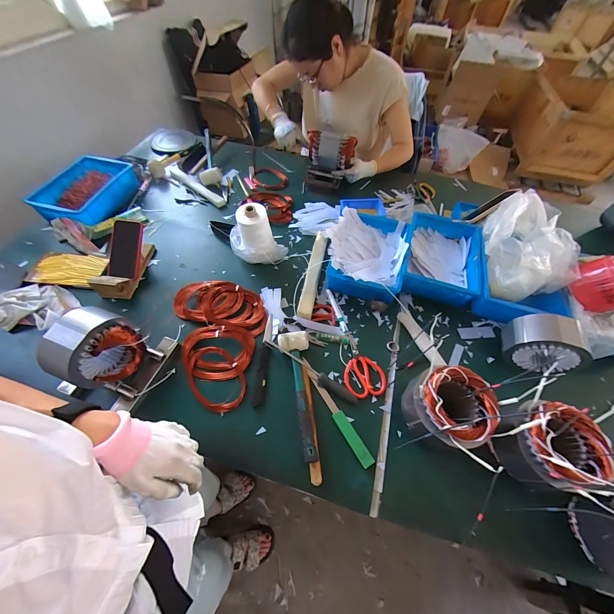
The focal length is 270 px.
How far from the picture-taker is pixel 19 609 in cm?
16.4

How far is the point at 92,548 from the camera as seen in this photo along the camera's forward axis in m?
0.242

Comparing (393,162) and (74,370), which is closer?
(74,370)

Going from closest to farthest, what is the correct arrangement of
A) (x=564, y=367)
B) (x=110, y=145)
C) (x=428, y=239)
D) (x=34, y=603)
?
(x=34, y=603), (x=564, y=367), (x=428, y=239), (x=110, y=145)

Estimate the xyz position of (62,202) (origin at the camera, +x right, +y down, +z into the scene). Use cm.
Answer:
(-74.9, -31.9, 82.1)

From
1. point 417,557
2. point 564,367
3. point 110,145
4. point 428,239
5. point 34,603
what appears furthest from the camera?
point 110,145

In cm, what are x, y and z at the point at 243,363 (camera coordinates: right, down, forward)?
(-15.3, 13.7, 64.4)

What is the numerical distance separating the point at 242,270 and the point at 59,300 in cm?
47.3

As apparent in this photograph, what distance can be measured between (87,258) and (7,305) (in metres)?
0.206

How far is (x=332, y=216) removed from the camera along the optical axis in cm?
94.1

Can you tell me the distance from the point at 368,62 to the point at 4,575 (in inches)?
52.86

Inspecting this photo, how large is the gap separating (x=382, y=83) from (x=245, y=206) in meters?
0.734

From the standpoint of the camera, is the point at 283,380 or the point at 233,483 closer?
the point at 283,380

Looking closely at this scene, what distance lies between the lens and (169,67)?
126.0cm

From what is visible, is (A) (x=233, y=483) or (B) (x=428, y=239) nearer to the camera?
(B) (x=428, y=239)

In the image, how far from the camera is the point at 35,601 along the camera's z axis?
17.4 centimetres

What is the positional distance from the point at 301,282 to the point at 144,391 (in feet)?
1.513

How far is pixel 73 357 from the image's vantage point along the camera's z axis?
1.566ft

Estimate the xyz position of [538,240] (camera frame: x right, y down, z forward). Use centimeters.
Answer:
(53.7, -15.5, 62.2)

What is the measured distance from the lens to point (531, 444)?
1.560 ft

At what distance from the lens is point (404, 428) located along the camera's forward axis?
583mm

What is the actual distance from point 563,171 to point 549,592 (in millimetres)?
2493

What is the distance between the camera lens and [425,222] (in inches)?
33.11
